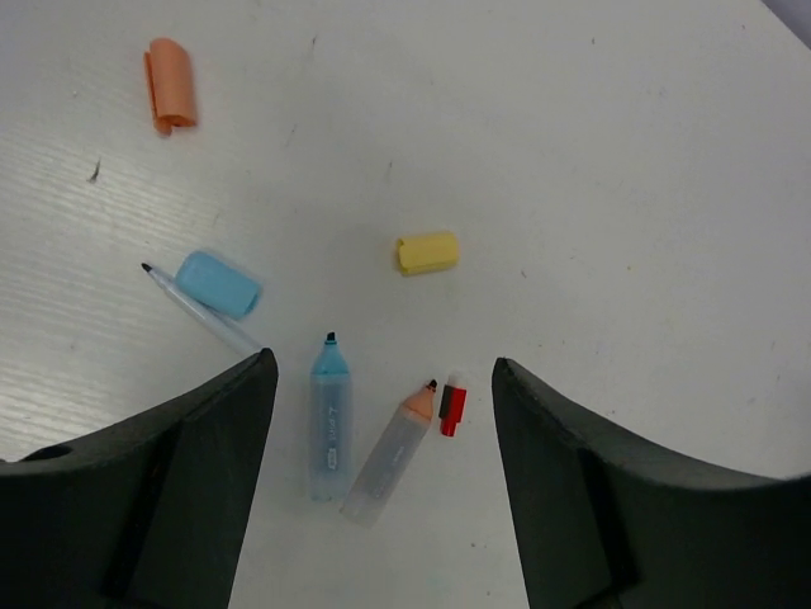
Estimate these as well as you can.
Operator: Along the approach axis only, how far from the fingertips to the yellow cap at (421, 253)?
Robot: Roughly 14.7 cm ahead of the tips.
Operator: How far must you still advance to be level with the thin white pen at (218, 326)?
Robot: The thin white pen at (218, 326): 8.9 cm.
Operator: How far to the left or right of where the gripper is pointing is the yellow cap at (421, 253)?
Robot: Should be 1.5 cm to the right.
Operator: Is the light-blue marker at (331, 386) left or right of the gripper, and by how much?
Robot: Estimate: 4.0 cm to the left.
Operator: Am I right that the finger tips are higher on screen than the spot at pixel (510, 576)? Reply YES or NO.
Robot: YES.
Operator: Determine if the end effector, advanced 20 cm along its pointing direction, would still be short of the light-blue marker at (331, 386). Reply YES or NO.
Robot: NO
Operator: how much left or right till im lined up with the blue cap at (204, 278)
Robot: That's 10.2 cm to the left.
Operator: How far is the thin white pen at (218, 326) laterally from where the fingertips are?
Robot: 10.1 cm to the left, approximately.
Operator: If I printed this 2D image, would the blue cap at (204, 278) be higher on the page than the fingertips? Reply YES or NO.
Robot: YES.
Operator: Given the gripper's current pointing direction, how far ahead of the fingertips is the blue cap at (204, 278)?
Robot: 9.7 cm more.
